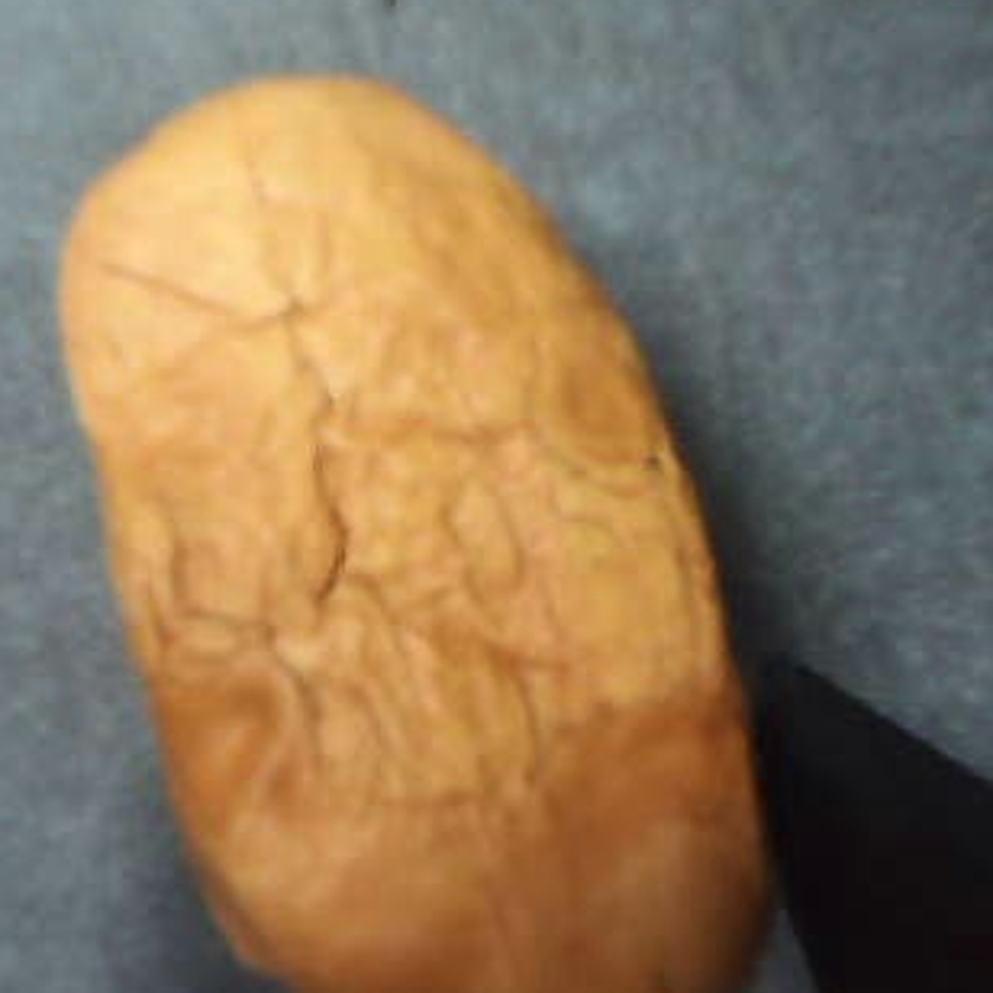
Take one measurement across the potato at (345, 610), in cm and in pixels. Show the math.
True size: about 4.7 cm
Edge pixels: (138, 665), (696, 518)
Size in the image = sqrt((696 - 138)^2 + (665 - 518)^2) = 577 px
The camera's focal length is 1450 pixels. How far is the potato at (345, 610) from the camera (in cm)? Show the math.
Depth = focal length * true size / size in the image = 1450 * 4.7 / 577 = 11.8 cm
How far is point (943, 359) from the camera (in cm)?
16.8
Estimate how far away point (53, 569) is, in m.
0.162
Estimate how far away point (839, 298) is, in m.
0.171
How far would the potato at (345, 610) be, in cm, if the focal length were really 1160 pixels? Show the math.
Depth = focal length * true size / size in the image = 1160 * 4.7 / 577 = 9.4 cm
